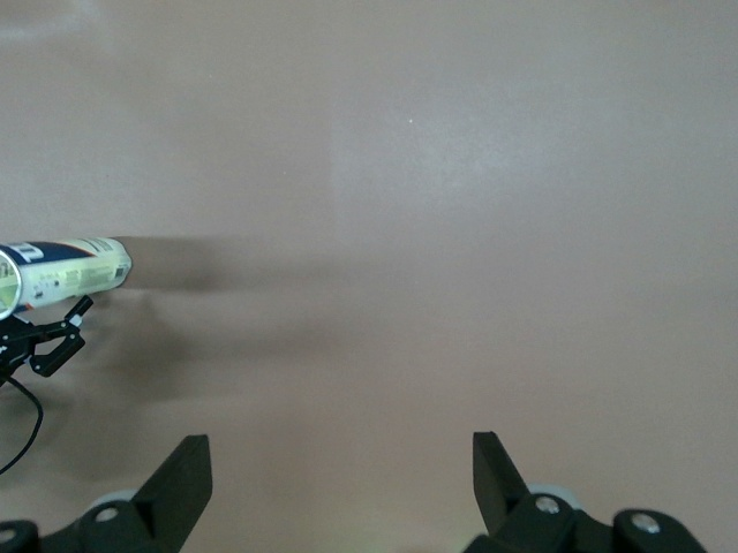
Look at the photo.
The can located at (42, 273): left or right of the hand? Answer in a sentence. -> Compared with the jaws, the can located at (42, 273) is off to the left.
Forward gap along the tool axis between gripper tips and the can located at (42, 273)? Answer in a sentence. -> The can located at (42, 273) lies ahead of the gripper tips, along the gripper axis, by 0.281 meters.
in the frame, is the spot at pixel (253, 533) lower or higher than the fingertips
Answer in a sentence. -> The spot at pixel (253, 533) is lower in the frame.
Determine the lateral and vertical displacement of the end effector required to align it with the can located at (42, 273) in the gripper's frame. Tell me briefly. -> Move the gripper 0.312 meters left and 0.032 meters up.
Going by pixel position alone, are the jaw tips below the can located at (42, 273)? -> Yes.
